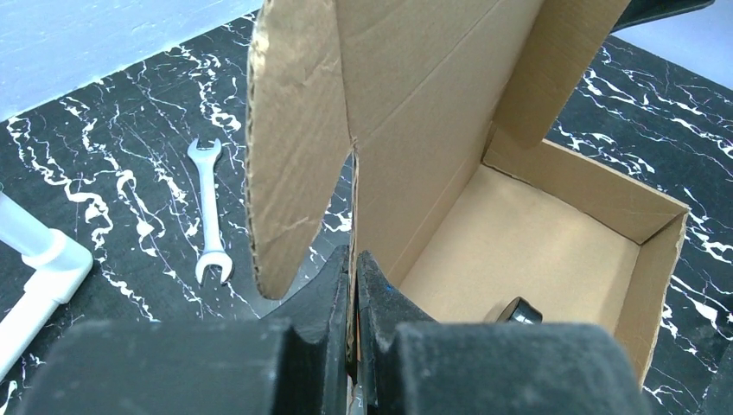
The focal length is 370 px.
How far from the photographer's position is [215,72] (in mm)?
501

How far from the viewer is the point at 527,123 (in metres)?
0.35

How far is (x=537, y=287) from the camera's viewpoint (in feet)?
1.12

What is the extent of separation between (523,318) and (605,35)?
0.21 m

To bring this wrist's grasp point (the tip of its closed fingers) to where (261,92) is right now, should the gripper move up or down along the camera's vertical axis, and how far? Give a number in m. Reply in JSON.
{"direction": "up", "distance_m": 0.041}

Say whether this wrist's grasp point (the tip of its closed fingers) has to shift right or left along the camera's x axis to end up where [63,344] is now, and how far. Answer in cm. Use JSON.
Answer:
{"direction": "left", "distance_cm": 2.4}

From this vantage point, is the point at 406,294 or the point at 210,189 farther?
the point at 210,189

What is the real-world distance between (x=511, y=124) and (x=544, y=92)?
5.0 cm

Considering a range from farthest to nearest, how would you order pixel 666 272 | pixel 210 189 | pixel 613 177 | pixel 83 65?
pixel 83 65 > pixel 210 189 > pixel 613 177 > pixel 666 272

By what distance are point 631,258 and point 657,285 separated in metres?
0.05

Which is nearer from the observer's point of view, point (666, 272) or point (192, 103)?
point (666, 272)

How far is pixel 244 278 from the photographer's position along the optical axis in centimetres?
34.4

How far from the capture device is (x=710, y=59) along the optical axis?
1.661ft

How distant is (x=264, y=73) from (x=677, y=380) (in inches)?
15.72

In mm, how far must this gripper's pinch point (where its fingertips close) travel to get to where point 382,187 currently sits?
32

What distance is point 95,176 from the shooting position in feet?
1.32

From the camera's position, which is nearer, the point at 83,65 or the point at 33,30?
the point at 33,30

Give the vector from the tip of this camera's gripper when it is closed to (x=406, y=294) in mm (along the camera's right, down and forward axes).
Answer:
(45, 57, 187)

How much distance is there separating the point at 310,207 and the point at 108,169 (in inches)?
16.02

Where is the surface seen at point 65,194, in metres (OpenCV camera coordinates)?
(-0.311, -0.018, 0.390)

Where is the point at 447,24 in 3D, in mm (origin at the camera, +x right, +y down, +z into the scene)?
(34, -73, 146)

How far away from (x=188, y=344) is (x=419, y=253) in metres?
0.33

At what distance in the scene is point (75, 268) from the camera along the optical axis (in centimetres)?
32.1

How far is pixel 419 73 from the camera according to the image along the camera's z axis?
14.4cm

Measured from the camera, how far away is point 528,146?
37.1 centimetres

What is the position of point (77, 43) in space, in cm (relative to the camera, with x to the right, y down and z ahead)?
(-34.6, -20.5, 45.2)

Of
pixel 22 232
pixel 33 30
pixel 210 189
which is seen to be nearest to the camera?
pixel 22 232
